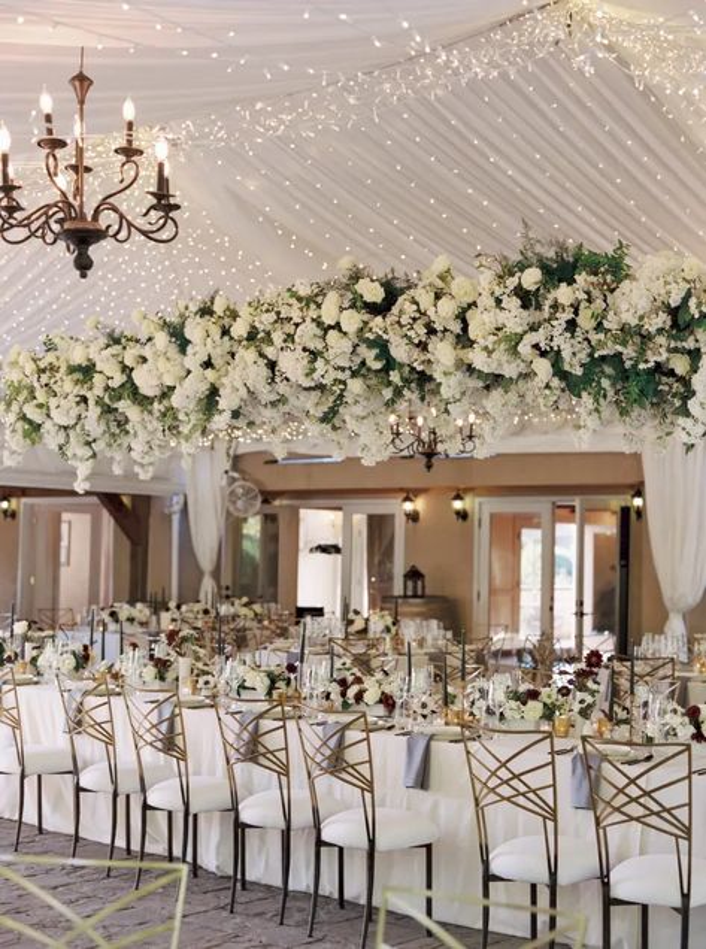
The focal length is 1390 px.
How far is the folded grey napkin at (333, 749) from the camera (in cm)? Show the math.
Endpoints: (335, 721), (332, 771)
True span ≈ 25.9 cm
Apparent span = √((335 − 332)² + (771 − 721)²) = 50 px
Distance = focal length × true span / apparent span = 1390 × 25.9 / 50 = 720.0 cm
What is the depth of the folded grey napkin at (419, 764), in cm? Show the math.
Endpoints: (419, 732), (415, 790)
True span ≈ 28.9 cm
Apparent span = √((419 − 415)² + (790 − 732)²) = 58 px
Distance = focal length × true span / apparent span = 1390 × 28.9 / 58 = 692.6 cm
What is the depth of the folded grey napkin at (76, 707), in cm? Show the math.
Endpoints: (78, 683), (72, 732)
True span ≈ 30.0 cm
Apparent span = √((78 − 72)² + (732 − 683)²) = 49 px
Distance = focal length × true span / apparent span = 1390 × 30.0 / 49 = 851.0 cm
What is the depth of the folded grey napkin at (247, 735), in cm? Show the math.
Endpoints: (248, 709), (245, 762)
True span ≈ 28.3 cm
Apparent span = √((248 − 245)² + (762 − 709)²) = 53 px
Distance = focal length × true span / apparent span = 1390 × 28.3 / 53 = 742.2 cm
